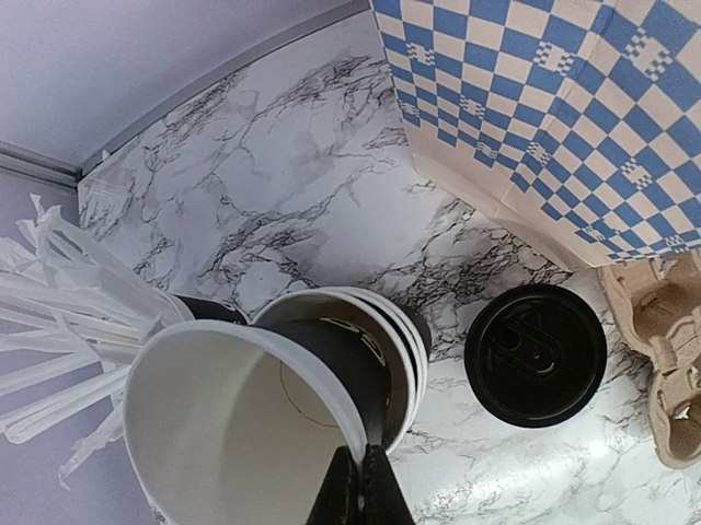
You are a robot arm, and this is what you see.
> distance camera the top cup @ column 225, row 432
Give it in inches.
The top cup @ column 225, row 432 sits about 5.9 inches away.
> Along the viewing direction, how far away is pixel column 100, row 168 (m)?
Around 0.413 metres.
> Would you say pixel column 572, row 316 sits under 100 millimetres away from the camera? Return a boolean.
false
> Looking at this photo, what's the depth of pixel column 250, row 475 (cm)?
That's 14.2 centimetres.
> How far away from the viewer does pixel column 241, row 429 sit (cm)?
I'd estimate 15.7 centimetres.
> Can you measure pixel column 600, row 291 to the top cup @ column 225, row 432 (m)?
That's roughly 0.287 metres.
